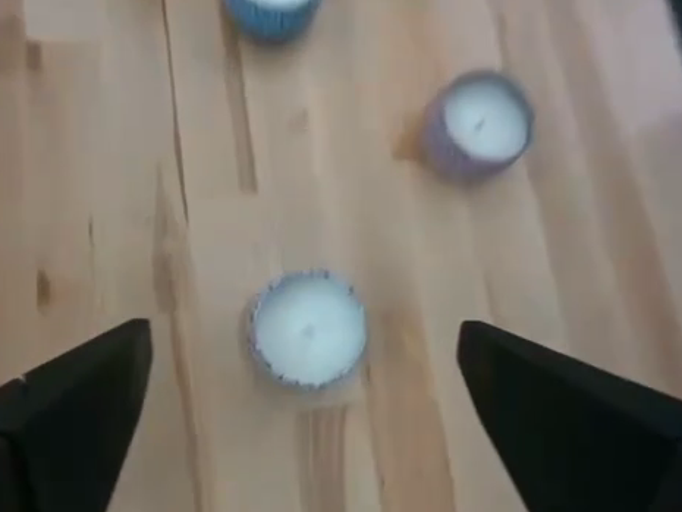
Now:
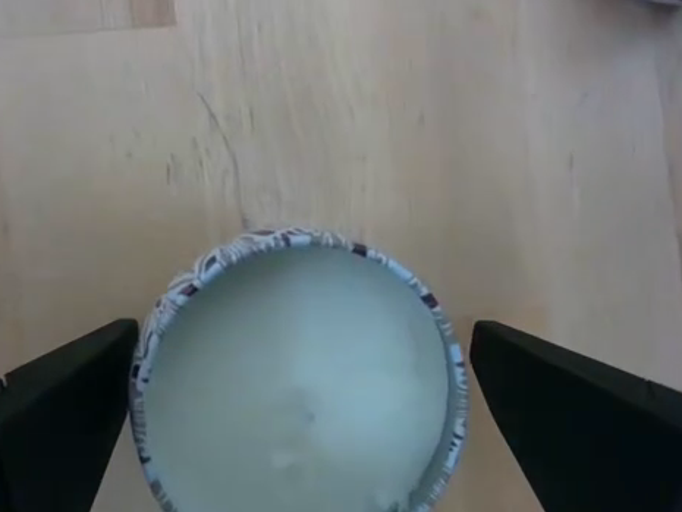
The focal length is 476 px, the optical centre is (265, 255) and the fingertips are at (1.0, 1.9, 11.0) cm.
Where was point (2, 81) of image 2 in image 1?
[197, 235]
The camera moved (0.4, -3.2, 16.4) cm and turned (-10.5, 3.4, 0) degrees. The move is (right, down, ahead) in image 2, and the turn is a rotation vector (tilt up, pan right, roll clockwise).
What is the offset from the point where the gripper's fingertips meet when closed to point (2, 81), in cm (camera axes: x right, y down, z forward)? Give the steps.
Match in image 1: (197, 235)
Lens distortion: small
With the camera's turn undone = (197, 235) rotated by (10.5, -3.4, 0) degrees = (166, 145)
Parallax in x = 166 - 2 = 164 px
Pixels from centre = 166 - 265 = -99 px
Depth = (focal length · move right - pixels from centre · move ahead) / parallax = (476 · 0.4 - (-99) · 16.4) / 164 = (190.4 - (-1623.6)) / 164 = 1814 / 164 = 11.1 cm
Right of the camera = (x - centre x) · depth / focal length = (2 - 265) · 11.1 / 476 = -6.1 cm
Down from the camera = (y - centre y) · depth / focal length = (81 - 255) · 11.1 / 476 = -4.1 cm
From the fingertips = (right, down, depth) - fingertips = (-6.1, -4.1, 11.1) - (1.0, 1.9, 11.0) = (-7.1, -6.0, 0.1) cm
Between the fingers? no
